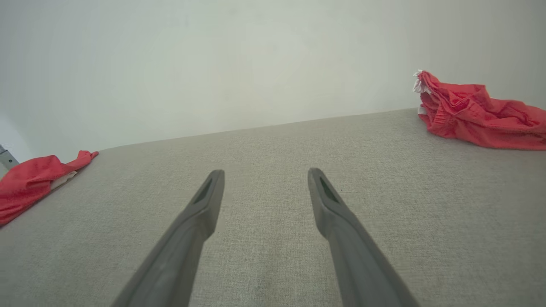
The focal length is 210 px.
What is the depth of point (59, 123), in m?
0.77
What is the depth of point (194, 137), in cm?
48.0
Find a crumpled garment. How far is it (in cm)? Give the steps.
Location: (473, 112)
Edges: (472, 143), (485, 88)
Apparent span = √((485 − 472)² + (143 − 88)²) = 57 px
Real span ≈ 6.5 cm
Depth = focal length × real span ÷ apparent span = 210 × 6.5 ÷ 57 = 23.9 cm
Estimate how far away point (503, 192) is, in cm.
19.3
